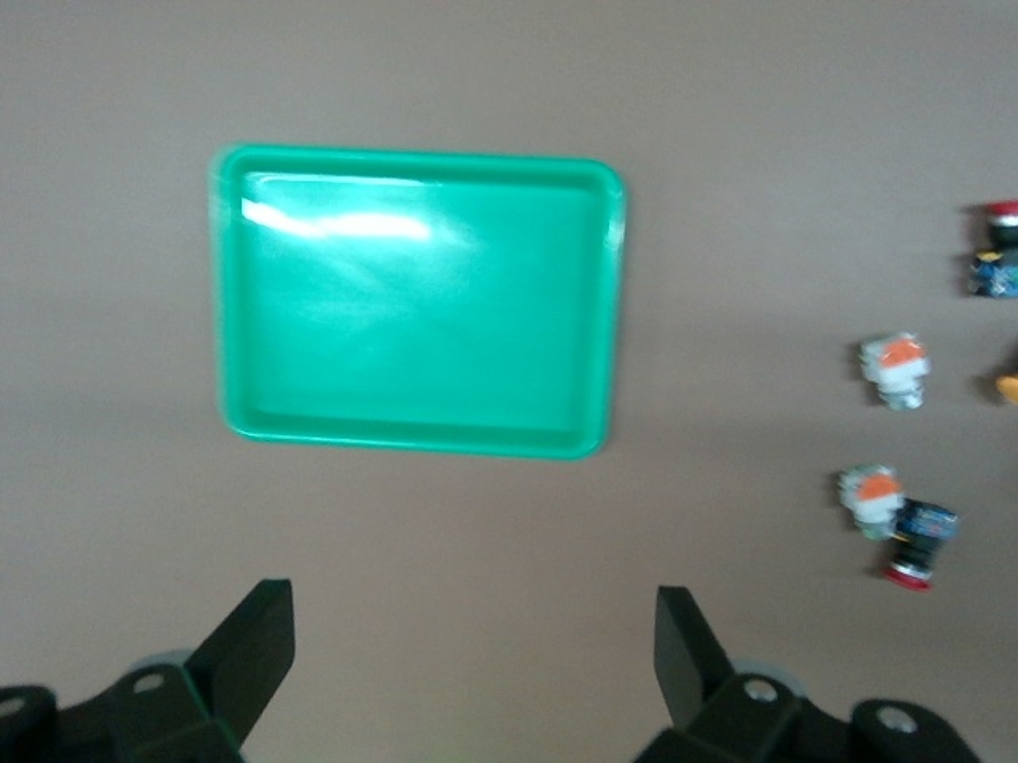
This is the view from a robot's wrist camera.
Operator: will need to grip the green tray, how wide is it
Robot: 0.341 m
Operator: Estimate the distance from the camera to the green tray.
Robot: 0.543 m
